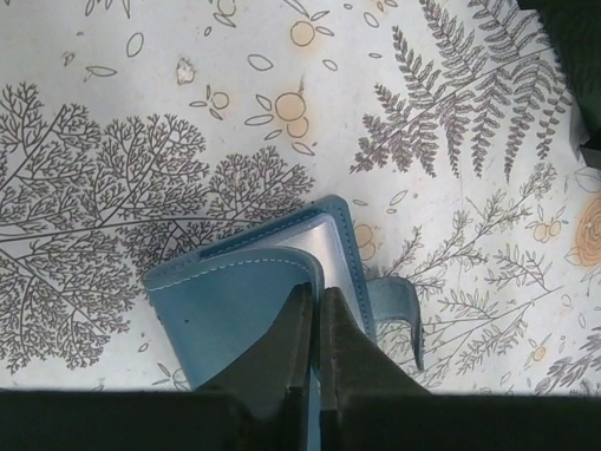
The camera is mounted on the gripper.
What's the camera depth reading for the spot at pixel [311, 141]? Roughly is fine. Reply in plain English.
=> The spot at pixel [311, 141] sits about 18 cm away.
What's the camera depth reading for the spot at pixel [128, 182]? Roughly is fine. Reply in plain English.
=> The spot at pixel [128, 182] sits about 16 cm away.
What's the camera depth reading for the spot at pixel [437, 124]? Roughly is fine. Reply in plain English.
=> The spot at pixel [437, 124] sits about 20 cm away.
